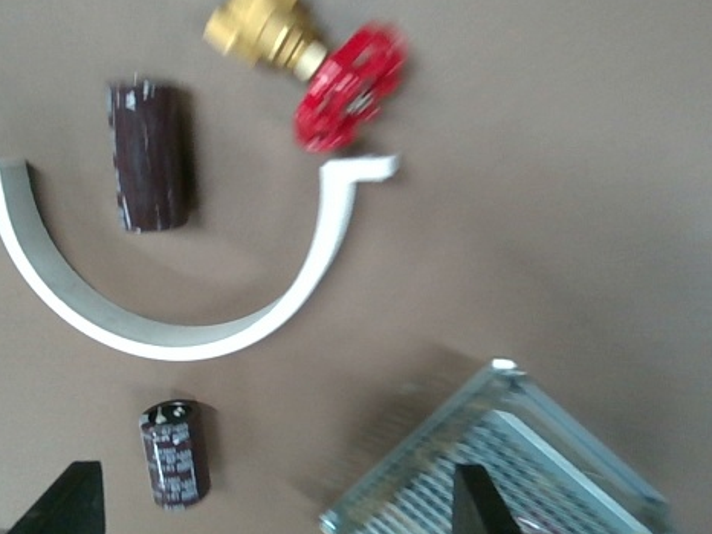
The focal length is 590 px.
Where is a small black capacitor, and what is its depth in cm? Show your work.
Pixel: (176, 452)
Opposite edges: (168, 402), (183, 506)
Size in pixels = sqrt((183 - 168)**2 + (506 - 402)**2) = 105 px
Real size ~ 5.1 cm
Depth = focal length * real size / size in pixels = 590 * 5.1 / 105 = 28.7 cm
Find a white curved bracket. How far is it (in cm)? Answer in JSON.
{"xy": [176, 341], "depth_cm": 27.5}
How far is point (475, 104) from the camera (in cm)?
23.6
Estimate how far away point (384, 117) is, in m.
0.244
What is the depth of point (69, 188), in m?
0.280
